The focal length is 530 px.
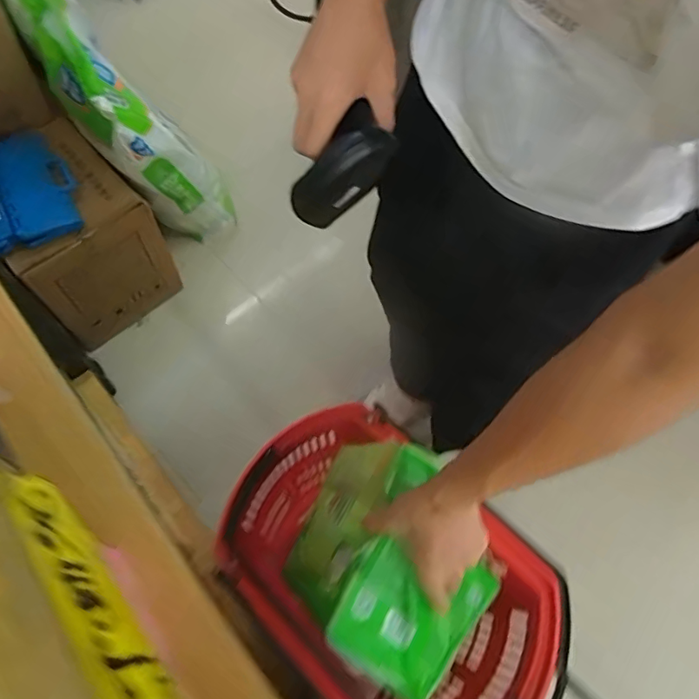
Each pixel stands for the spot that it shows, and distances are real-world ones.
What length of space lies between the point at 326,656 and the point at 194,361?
2.545 ft

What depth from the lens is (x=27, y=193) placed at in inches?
37.47

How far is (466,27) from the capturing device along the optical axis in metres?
0.438

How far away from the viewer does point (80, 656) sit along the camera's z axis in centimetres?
22.1

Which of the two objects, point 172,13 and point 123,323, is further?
point 172,13

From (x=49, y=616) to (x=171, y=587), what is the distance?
0.414 m

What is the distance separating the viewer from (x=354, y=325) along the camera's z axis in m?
1.493

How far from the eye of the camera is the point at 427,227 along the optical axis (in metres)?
0.866

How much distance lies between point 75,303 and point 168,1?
51.40 inches

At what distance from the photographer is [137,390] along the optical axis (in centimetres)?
127.3

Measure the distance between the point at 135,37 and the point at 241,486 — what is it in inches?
64.27

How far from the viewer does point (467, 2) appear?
17.03 inches

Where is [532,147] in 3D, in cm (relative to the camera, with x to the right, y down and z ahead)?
(15.1, -17.0, 43.2)

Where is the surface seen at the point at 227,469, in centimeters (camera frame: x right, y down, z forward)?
(-32.1, 30.0, 139.0)

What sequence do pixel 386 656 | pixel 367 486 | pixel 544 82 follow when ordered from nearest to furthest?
pixel 544 82 → pixel 386 656 → pixel 367 486

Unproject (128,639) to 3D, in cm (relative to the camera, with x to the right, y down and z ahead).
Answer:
(-10.2, 13.0, 25.2)

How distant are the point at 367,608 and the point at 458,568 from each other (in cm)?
9.7

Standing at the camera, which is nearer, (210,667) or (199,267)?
(210,667)

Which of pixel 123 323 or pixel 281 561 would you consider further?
pixel 123 323

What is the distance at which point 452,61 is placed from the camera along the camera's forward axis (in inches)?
18.13

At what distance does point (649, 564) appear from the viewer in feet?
5.941

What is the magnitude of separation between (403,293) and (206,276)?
25.61 inches

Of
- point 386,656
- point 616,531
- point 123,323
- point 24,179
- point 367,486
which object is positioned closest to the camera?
point 386,656
